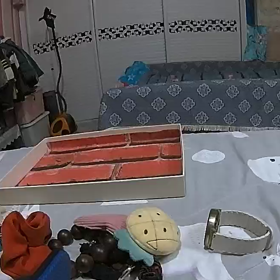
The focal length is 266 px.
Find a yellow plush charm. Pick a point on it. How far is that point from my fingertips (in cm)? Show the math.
Where the fingertips would meet: at (178, 249), depth ≈ 12.9 cm
Yellow plush charm: at (154, 231), depth ≈ 26.2 cm
Ahead = object depth - fingertip depth = 26.2 - 12.9 = 13.3 cm
Right of the fingertips ≈ -2.4 cm
Down from the fingertips ≈ 1.9 cm
Distance = √(ahead² + right² + down²) = √(13.3² + (-2.4)² + 1.9²) = 13.6 cm
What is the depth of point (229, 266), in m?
0.25
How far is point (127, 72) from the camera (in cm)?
284.0
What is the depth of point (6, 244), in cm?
22.1
